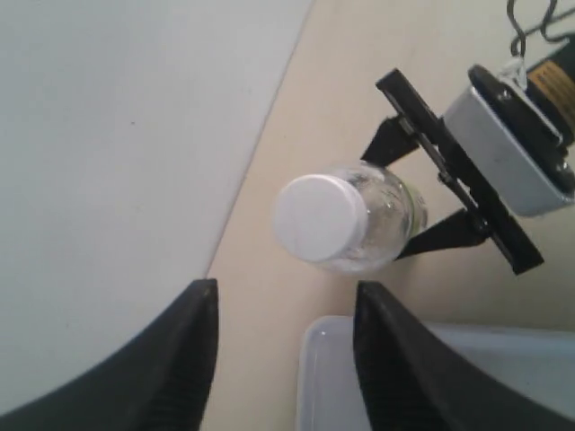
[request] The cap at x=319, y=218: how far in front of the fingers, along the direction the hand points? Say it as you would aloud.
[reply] Seven centimetres
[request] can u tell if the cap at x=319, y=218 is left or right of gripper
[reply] Right
